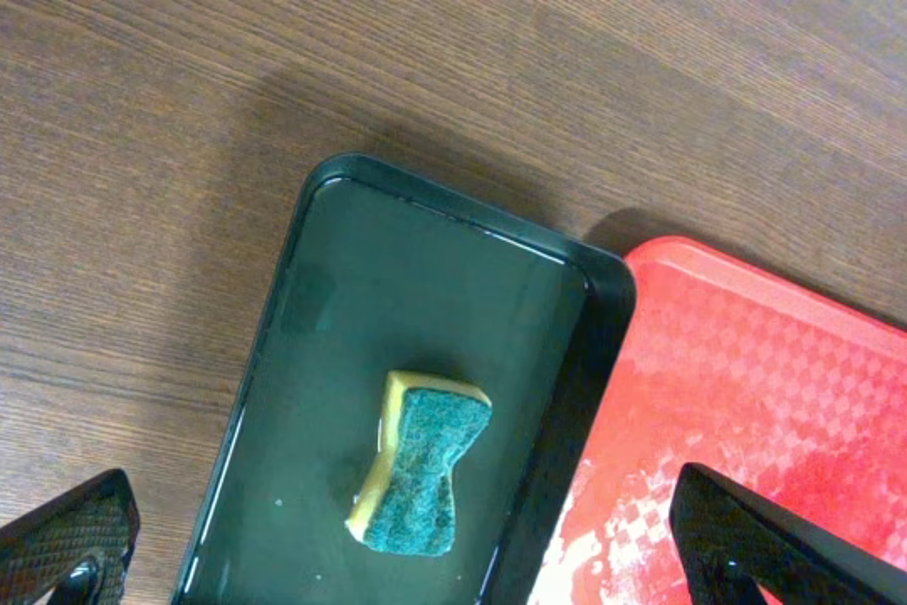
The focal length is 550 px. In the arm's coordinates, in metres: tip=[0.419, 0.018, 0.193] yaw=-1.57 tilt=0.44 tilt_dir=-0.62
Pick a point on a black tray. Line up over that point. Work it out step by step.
Black tray: at (323, 288)
Where the gripper would land: (304, 328)
Offset right in the picture ≈ 0.010 m
Offset up in the picture ≈ 0.021 m
Picture right, in the arm's axes = (cos(yaw), sin(yaw)) = (cos(-1.57), sin(-1.57)) = (0.001, -1.000)
Picture up, in the arm's axes = (-sin(yaw), cos(yaw)) = (1.000, 0.001)
Move = offset right × picture right + offset up × picture up = 0.010 × (0.001, -1.000) + 0.021 × (1.000, 0.001) = (0.021, -0.010) m
Goal = tip + move = (0.419, 0.018) + (0.021, -0.010) = (0.440, 0.008) m
Distance to move = √(0.021² + (-0.010)²) = 0.023 m
Lined up before the move (within 0.02 m)? 0.023 ≥ 0.02, so no
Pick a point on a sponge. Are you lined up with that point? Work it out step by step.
Sponge: at (415, 471)
Where the gripper would land: (304, 328)
Offset right in the picture ≈ 0.055 m
Offset up in the picture ≈ -0.074 m
Picture right, in the arm's axes = (cos(yaw), sin(yaw)) = (cos(-1.57), sin(-1.57)) = (0.001, -1.000)
Picture up, in the arm's axes = (-sin(yaw), cos(yaw)) = (1.000, 0.001)
Move = offset right × picture right + offset up × picture up = 0.055 × (0.001, -1.000) + (-0.074) × (1.000, 0.001) = (-0.074, -0.055) m
Goal = tip + move = (0.419, 0.018) + (-0.074, -0.055) = (0.345, -0.037) m
Distance to move = √((-0.074)² + (-0.055)²) = 0.092 m
Lined up (within 0.02 m)? 0.092 ≥ 0.02, so no
